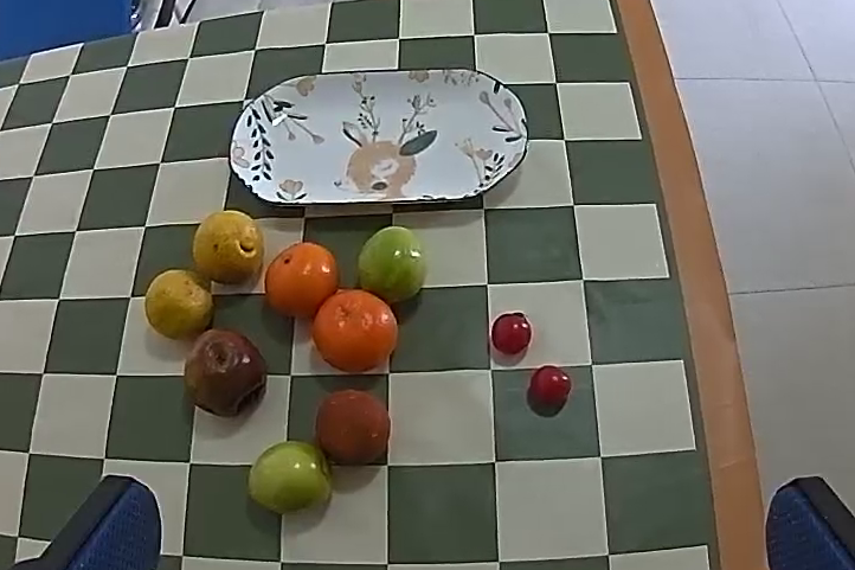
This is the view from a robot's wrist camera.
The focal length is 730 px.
At its longest, the oval plate at pixel (418, 133) measures roughly 27 centimetres.
Between the oval plate at pixel (418, 133) and the green apple at pixel (392, 267), the distance is 16 centimetres.
Comparing how far the green apple at pixel (392, 267) and the oval plate at pixel (418, 133) are from the camera, the nearer is the green apple.
